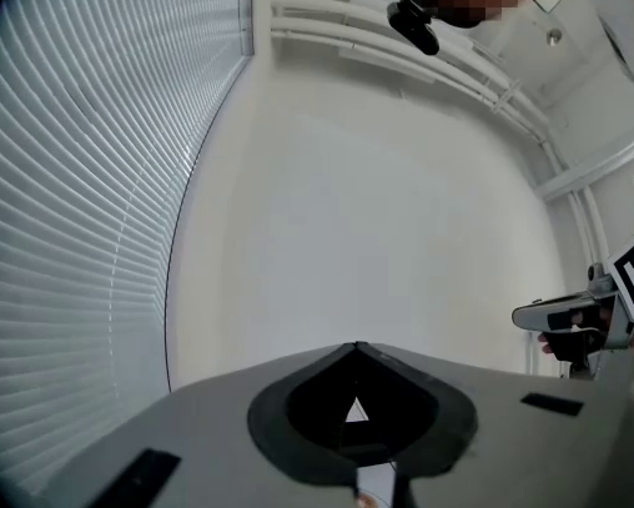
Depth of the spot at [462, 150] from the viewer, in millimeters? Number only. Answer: 1057
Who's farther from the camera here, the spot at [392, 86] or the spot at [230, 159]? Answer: spot at [392, 86]
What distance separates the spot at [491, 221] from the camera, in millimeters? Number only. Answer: 924
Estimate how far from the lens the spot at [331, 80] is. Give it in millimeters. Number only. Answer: 1117
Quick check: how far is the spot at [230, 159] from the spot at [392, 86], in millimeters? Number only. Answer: 1438
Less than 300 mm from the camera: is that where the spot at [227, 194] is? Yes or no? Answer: No.
